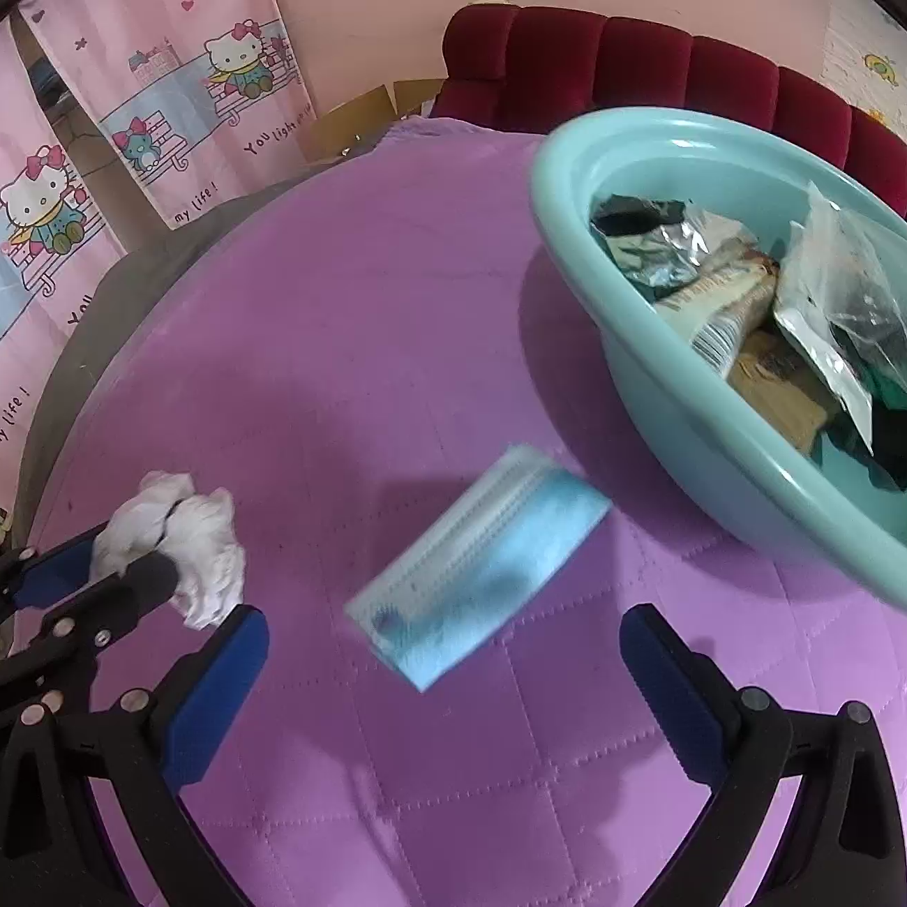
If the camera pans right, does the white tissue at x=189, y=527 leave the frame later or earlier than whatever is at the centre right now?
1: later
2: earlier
2: earlier
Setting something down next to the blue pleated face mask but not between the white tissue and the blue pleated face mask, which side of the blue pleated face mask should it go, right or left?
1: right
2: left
1: right
